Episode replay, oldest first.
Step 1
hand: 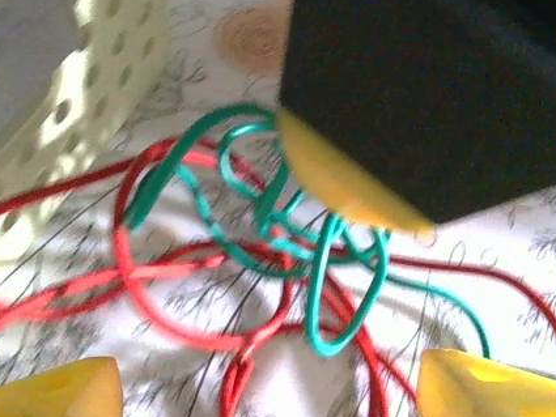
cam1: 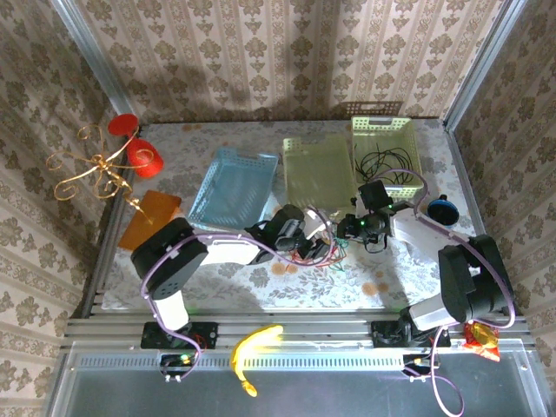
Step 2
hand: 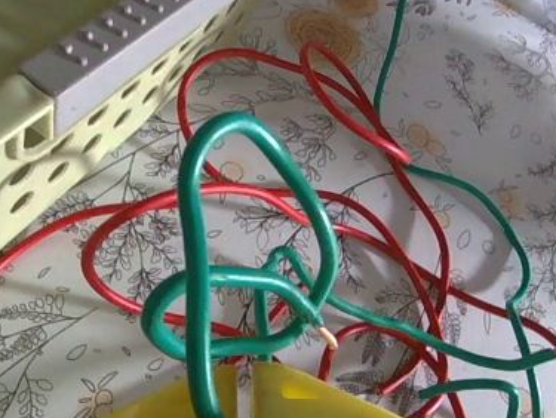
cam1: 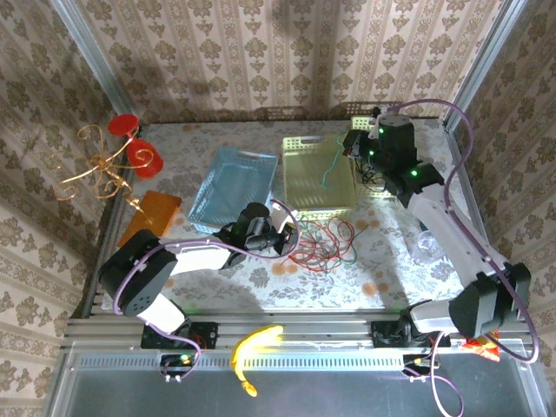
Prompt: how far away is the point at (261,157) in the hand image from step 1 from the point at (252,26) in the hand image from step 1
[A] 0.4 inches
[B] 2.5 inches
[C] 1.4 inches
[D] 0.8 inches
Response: B

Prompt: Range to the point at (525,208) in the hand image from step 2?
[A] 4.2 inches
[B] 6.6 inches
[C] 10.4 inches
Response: C

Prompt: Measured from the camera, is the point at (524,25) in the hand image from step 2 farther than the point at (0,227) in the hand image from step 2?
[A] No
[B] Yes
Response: B

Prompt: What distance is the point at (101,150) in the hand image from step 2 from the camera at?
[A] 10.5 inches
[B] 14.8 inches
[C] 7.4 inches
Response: C

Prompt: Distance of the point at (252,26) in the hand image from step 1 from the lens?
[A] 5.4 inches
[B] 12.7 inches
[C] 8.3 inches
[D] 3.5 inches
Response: C

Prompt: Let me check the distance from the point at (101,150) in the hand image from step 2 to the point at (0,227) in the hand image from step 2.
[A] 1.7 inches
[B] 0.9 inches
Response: A

